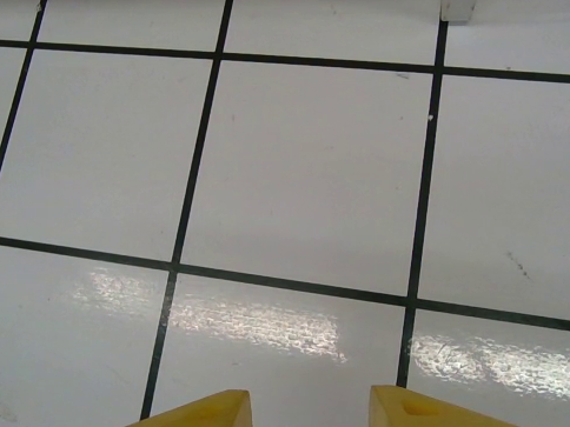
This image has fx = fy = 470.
Tell me the distance between point (50, 167) and point (470, 314). [cm] A rough figure will do. Tell me briefly. I get 20 cm.
How far does the camera sit from point (44, 381)? [cm] A rough figure will do. Tell me briefly. Close to 20 cm.
Which is closest to the camera between point (378, 324) and point (213, 7)? Tell me briefly. Closer: point (378, 324)
Judge whether point (50, 167) lies more than 50 cm away from the camera. Return a boolean. False
Give me the range from the camera to point (50, 289). [cm] A rough figure will do. Tell me briefly. 21 cm or so.
Depth-wise, point (470, 314) or point (499, 1): which comes first? Tell me briefly. Should be point (470, 314).
